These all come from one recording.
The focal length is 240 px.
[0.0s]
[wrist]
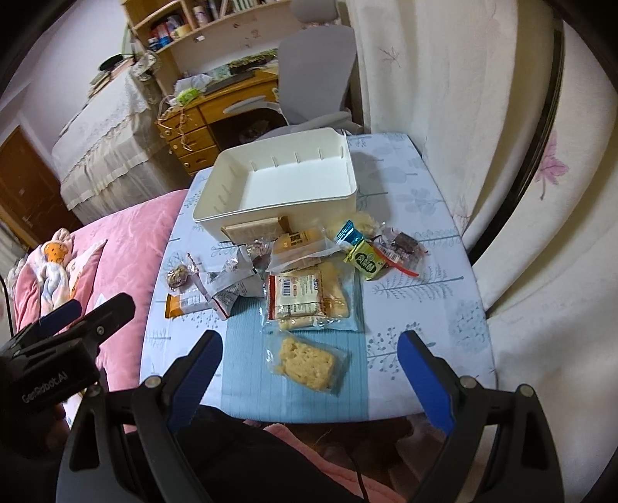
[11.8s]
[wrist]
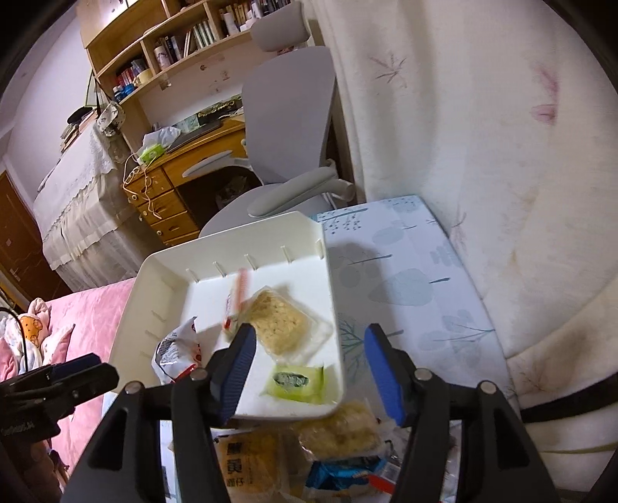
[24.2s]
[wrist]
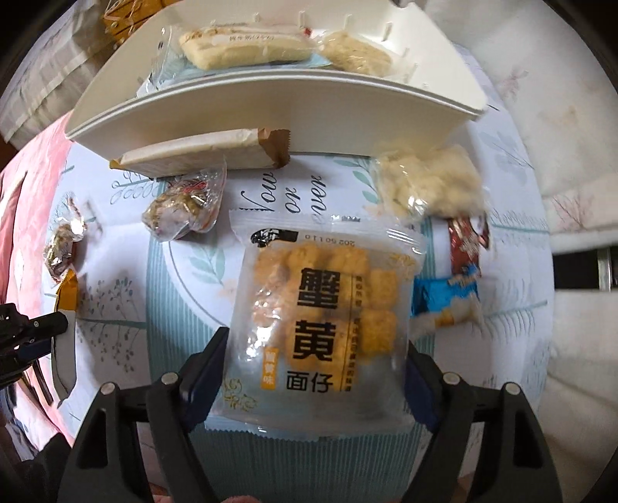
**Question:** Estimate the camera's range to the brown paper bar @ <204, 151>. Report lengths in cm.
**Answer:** Approx. 11.2cm

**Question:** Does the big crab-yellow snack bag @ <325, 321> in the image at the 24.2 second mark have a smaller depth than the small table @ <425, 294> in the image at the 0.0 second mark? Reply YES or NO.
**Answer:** YES

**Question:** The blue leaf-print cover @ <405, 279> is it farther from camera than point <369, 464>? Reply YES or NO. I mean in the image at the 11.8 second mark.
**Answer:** YES

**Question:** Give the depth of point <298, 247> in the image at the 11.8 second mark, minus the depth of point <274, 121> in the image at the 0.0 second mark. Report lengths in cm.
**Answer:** -119.0cm

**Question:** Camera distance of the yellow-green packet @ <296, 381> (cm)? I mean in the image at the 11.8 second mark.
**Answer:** Approx. 23.0cm

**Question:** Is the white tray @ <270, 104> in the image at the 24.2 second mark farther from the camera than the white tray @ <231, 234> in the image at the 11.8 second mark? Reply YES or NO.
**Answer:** NO

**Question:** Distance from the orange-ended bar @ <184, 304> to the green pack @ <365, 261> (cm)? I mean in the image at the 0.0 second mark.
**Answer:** Approx. 32.7cm

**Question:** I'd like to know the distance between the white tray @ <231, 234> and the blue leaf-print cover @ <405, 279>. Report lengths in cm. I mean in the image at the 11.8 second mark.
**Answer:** Approx. 24.5cm

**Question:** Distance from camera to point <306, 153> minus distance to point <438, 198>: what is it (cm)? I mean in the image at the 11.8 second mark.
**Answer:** Approx. 28.1cm

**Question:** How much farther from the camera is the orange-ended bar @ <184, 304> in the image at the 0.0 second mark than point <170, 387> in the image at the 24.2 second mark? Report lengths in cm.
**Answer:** 32.7cm

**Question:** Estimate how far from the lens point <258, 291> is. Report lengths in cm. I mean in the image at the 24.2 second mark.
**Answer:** Approx. 10.3cm

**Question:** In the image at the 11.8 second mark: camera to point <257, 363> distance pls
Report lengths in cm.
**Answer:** Approx. 26.9cm

